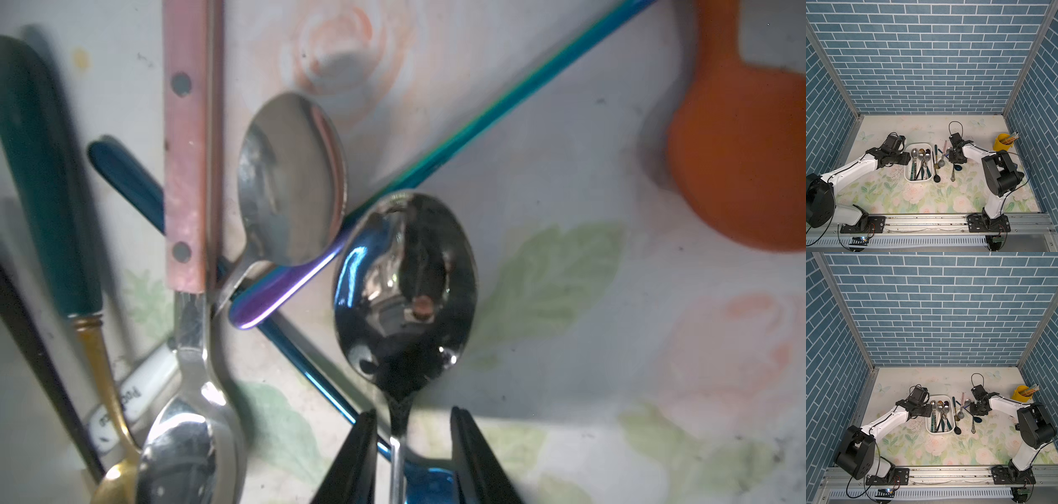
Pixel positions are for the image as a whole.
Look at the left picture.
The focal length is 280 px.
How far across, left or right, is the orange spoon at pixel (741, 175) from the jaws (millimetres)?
91 millimetres to the right
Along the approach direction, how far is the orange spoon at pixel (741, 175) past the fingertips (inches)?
roughly 0.7 inches
